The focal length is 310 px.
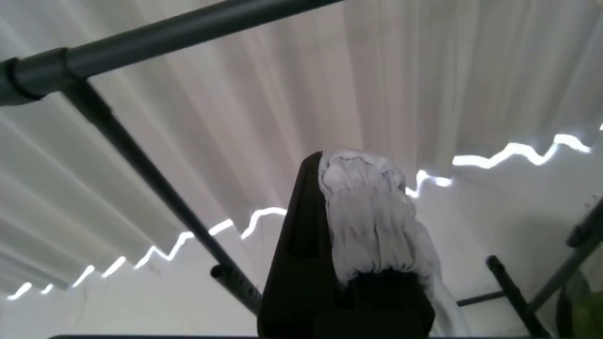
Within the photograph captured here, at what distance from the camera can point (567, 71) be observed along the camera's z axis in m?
1.09

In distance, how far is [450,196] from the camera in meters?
1.35

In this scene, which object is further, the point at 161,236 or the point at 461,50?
the point at 161,236

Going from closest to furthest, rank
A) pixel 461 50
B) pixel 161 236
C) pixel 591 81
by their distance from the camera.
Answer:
pixel 461 50 → pixel 591 81 → pixel 161 236

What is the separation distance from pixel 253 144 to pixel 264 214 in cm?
44.8

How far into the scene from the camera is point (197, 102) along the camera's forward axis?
100.7 cm

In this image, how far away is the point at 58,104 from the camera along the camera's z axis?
93.5cm

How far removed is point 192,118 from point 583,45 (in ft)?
4.42

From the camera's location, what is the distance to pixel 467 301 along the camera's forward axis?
41.46 inches

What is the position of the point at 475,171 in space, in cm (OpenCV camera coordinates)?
(80.4, 0.0, 139.4)

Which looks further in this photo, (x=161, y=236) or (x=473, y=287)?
(x=161, y=236)

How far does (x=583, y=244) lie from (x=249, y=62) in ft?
3.16

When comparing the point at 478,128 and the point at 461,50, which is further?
the point at 478,128

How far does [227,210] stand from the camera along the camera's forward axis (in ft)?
4.49

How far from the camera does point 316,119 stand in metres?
1.13

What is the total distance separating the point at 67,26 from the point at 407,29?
93.7cm

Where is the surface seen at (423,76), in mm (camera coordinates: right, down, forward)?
(422, -326, 1039)

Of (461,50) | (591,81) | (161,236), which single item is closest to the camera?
(461,50)

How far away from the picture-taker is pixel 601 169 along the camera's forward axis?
126.4cm

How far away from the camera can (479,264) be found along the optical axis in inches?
44.71

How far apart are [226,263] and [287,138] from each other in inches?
27.75

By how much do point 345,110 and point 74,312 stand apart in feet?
5.00

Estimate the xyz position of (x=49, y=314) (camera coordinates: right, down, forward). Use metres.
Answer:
(-1.192, 0.676, 1.431)
